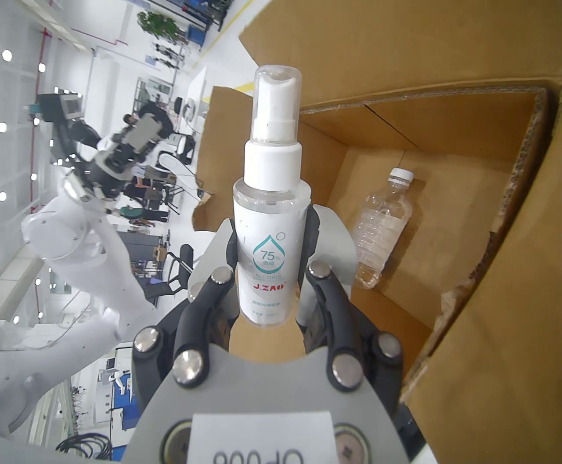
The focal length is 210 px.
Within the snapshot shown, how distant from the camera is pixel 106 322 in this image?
45.7 cm

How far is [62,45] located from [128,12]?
6.905ft

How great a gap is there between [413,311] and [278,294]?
26.5 cm

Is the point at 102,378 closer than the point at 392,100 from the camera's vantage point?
No

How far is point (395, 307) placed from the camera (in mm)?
299

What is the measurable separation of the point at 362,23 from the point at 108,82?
8.002 meters

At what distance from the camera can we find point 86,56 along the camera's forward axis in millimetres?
5250

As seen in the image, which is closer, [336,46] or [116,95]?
[336,46]

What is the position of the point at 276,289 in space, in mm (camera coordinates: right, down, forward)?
(3, 36, 119)

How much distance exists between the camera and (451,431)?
0.106 metres

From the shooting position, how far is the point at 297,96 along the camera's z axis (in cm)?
9.0

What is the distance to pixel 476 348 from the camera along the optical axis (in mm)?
110

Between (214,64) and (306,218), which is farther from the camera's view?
(214,64)

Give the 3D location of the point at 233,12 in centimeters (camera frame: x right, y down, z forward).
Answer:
(-65.1, -379.5, 348.1)

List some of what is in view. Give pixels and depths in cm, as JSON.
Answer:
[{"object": "open brown cardboard box", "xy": [438, 132], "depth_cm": 21.0}]

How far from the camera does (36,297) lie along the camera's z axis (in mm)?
4609

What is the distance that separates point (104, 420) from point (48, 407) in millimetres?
1140

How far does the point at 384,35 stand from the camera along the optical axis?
14.3 centimetres
